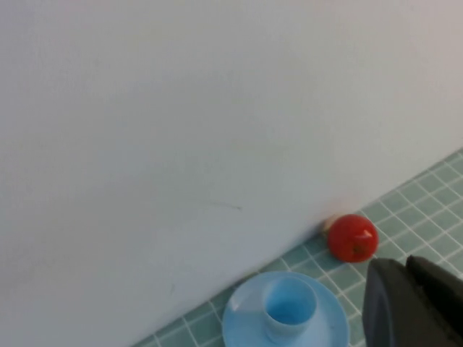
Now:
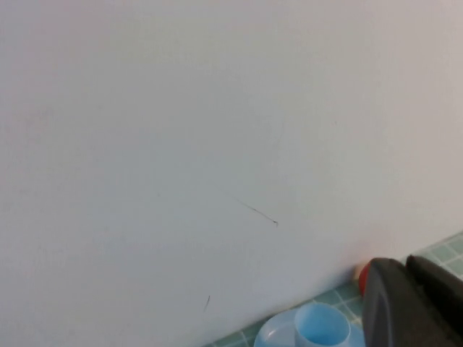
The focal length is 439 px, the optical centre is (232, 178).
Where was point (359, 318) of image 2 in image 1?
[328, 275]
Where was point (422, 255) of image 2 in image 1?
[389, 201]
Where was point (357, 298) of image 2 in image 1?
[325, 251]
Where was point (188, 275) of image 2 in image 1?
[149, 269]
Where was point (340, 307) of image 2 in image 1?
[308, 263]
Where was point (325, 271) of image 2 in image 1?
[292, 232]
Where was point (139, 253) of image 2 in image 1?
[91, 264]
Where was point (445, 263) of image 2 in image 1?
[411, 208]
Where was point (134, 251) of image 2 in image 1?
[84, 265]
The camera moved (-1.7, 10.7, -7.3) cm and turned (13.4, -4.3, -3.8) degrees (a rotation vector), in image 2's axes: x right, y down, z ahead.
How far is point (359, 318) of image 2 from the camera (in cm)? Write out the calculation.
In image 1: (328, 275)
Lens distortion: small
Corrected for the turn = (328, 275) rotated by (-13.4, 4.3, 3.8) degrees = (362, 402)
Disparity in y = 402 − 318 = 84 px
Pixels from centre = 402 − 178 = 224 px
Depth = (focal length × move down − pixels from centre × move ahead) ÷ disparity = (439 × 10.7 − 224 × (-7.3)) ÷ 84 = (4697.3 − (-1635.2)) ÷ 84 = 6332.5 ÷ 84 = 75.4 cm
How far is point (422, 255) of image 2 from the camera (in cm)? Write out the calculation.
In image 1: (389, 201)
Lens distortion: small
Corrected for the turn = (389, 201) rotated by (-13.4, 4.3, 3.8) degrees = (430, 322)
Disparity in y = 322 − 255 = 67 px
Pixels from centre = 322 − 178 = 144 px
Depth = (focal length × move down − pixels from centre × move ahead) ÷ disparity = (439 × 10.7 − 144 × (-7.3)) ÷ 67 = (4697.3 − (-1051.2)) ÷ 67 = 5748.5 ÷ 67 = 85.8 cm
